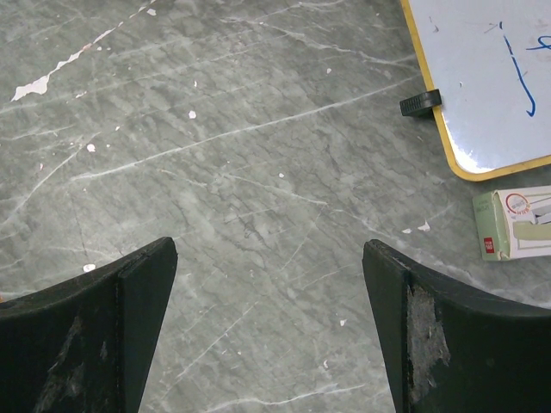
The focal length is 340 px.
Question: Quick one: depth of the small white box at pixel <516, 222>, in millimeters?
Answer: Around 253 mm.

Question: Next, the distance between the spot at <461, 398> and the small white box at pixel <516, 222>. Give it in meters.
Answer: Around 0.225 m.

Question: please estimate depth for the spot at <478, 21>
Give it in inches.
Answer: Around 10.3 in.

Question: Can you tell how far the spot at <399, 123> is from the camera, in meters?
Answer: Around 0.304 m.

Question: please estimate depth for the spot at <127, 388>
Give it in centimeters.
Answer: Around 10.0 cm.

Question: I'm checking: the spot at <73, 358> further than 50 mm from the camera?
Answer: Yes.

